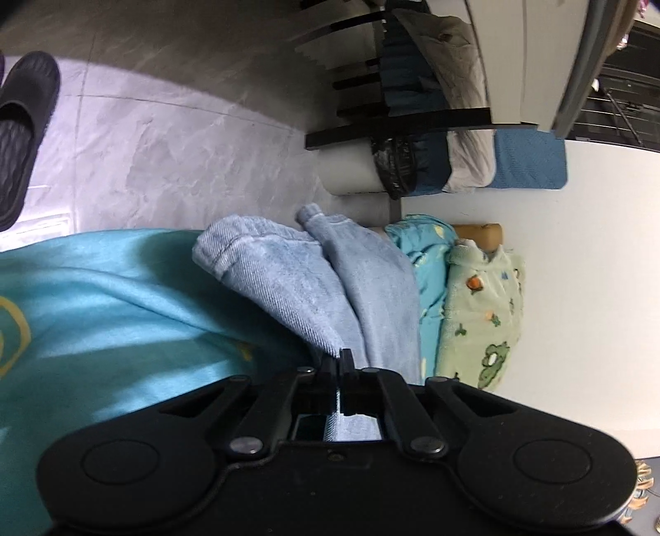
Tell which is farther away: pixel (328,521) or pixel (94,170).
Pixel (94,170) lies farther out.
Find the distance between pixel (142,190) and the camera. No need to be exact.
The camera is 440mm from pixel (142,190).
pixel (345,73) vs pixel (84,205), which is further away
Pixel (345,73), I'd say.
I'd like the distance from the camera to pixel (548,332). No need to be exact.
Its depth is about 1166mm.
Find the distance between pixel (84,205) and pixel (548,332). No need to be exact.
About 1631mm, straight-line.
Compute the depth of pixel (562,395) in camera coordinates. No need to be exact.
Close to 1169mm.
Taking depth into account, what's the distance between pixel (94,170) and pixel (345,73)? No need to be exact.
About 992mm, straight-line.
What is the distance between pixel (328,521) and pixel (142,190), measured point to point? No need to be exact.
Looks like 561mm.
